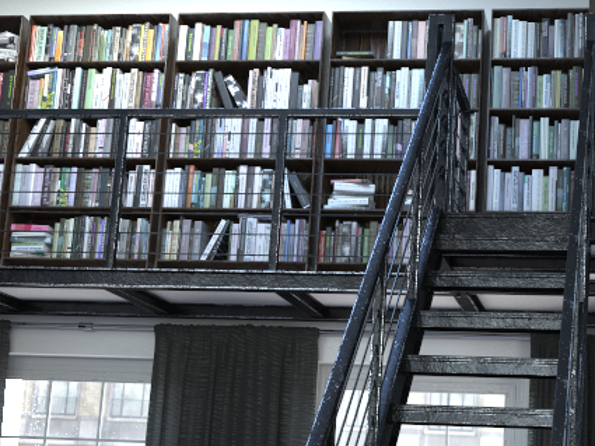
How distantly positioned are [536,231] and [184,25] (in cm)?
328

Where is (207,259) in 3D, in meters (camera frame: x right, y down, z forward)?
(-0.49, 0.20, 6.93)

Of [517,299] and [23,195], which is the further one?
[23,195]

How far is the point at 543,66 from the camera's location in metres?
6.76

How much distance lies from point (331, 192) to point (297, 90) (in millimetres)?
597

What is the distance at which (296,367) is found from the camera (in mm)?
6767

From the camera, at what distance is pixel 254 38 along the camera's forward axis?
7131 mm

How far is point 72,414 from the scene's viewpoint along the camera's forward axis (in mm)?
7302

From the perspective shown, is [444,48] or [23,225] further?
[23,225]

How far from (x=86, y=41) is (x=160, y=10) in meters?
0.51

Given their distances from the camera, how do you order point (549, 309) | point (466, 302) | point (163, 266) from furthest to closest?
point (163, 266), point (549, 309), point (466, 302)

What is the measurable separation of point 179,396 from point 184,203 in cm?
107

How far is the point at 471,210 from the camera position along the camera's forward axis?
21.5 feet

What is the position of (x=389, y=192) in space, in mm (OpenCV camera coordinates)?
(521, -174, 6986)

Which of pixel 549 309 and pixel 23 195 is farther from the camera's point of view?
pixel 23 195

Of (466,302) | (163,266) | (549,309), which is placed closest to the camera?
(466,302)

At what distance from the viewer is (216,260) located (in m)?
6.84

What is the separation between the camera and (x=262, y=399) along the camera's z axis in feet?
22.3

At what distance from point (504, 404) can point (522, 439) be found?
260 mm

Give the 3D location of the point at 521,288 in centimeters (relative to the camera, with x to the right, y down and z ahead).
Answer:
(80, 23, 437)

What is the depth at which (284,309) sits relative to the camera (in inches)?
273

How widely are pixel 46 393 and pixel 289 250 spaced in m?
1.74

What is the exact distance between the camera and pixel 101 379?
287 inches
